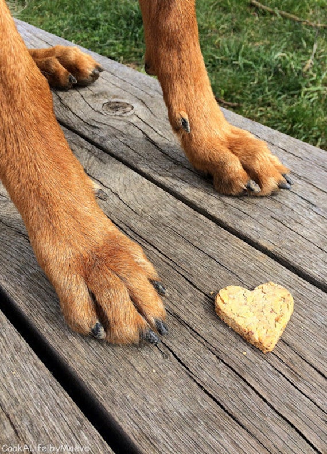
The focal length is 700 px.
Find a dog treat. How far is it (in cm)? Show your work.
Position in the image: (256, 312)
Opposite edges: (214, 300), (287, 321)
Apparent size = sqrt((287 - 214)^2 + (321 - 300)^2) = 76 px
True size ≈ 4.4 cm
Distance = focal length * true size / apparent size = 700 * 4.4 / 76 = 40.5 cm
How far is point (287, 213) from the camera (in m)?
0.474
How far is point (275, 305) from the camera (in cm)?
40.8
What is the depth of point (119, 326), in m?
0.387
